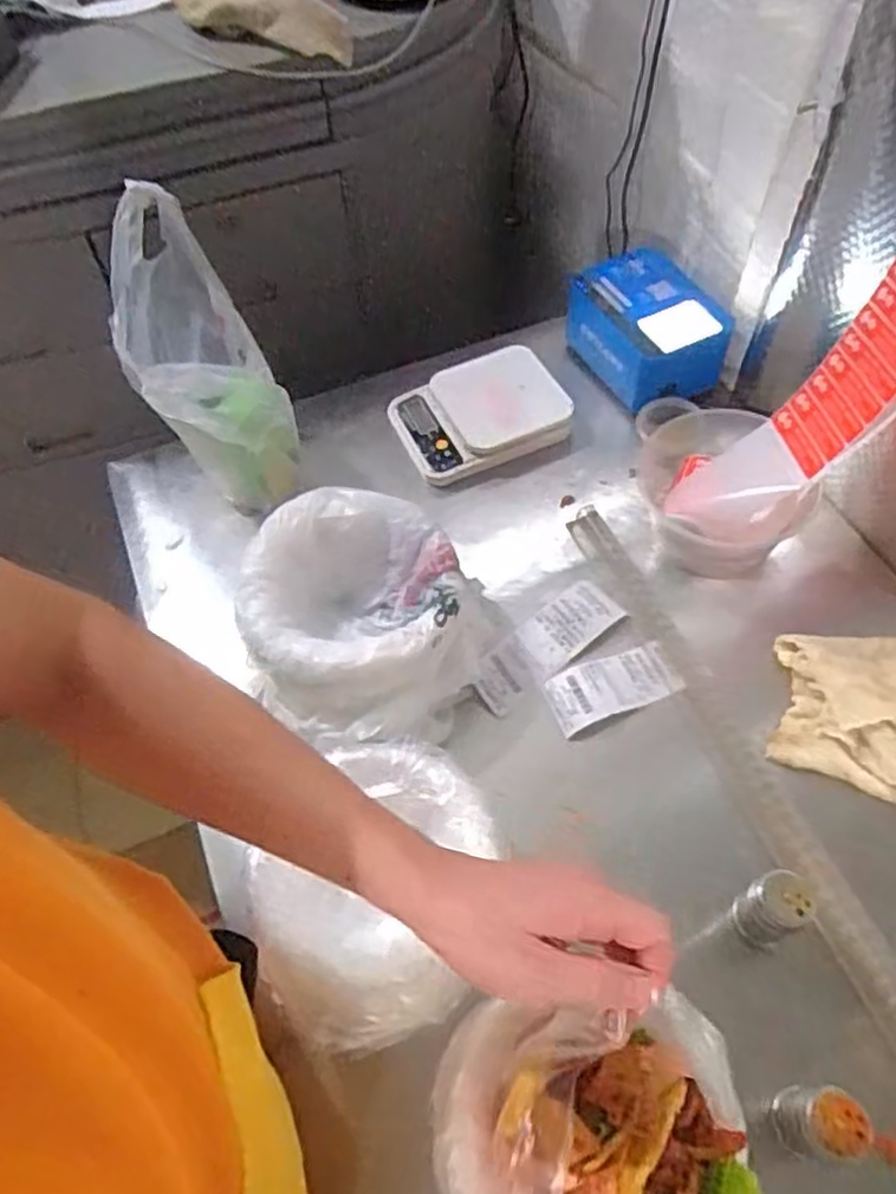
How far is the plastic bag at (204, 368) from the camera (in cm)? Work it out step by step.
Endpoints: (117, 202), (286, 500)
Real span ≈ 35.0 cm
Apparent span = √((286 - 117)² + (500 - 202)²) = 343 px
Focal length ≈ 810 px
Distance from the camera = focal length × real span / apparent span = 810 × 35.0 / 343 = 82.7 cm
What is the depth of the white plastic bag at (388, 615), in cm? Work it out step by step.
Endpoints: (235, 620), (505, 620)
Real span ≈ 25.0 cm
Apparent span = 505 - 235 = 270 px
Distance from the camera = focal length × real span / apparent span = 810 × 25.0 / 270 = 75.0 cm
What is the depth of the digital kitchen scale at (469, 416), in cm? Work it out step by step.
Endpoints: (404, 449), (563, 388)
Real span ≈ 20.0 cm
Apparent span = √((563 - 404)² + (449 - 388)²) = 170 px
Distance from the camera = focal length × real span / apparent span = 810 × 20.0 / 170 = 95.3 cm
